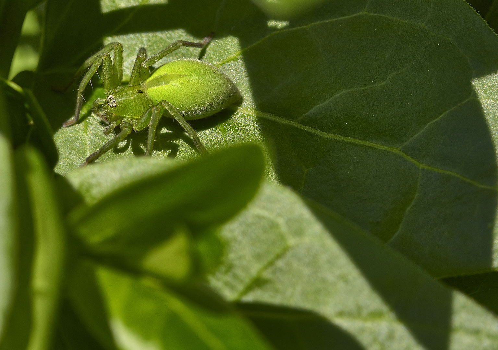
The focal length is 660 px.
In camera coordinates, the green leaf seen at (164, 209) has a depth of 5.5 cm.
